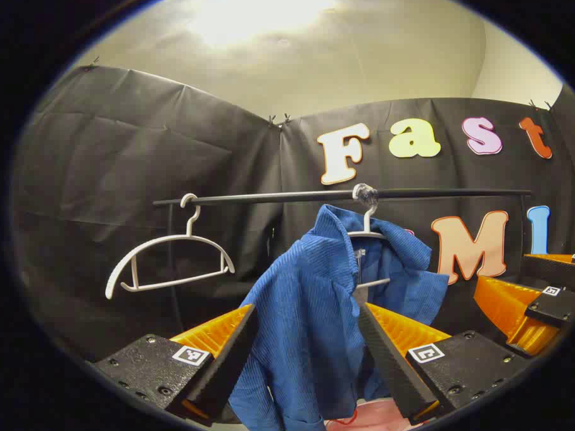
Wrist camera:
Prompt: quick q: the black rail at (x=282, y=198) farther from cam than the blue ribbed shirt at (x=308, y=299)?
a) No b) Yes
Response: b

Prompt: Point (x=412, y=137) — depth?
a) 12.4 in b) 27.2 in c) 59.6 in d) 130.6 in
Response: b

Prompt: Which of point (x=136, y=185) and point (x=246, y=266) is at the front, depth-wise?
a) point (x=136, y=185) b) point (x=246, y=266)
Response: a

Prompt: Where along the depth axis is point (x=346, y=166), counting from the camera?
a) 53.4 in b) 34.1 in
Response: b

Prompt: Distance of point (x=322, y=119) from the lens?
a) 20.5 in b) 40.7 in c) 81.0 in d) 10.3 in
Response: b

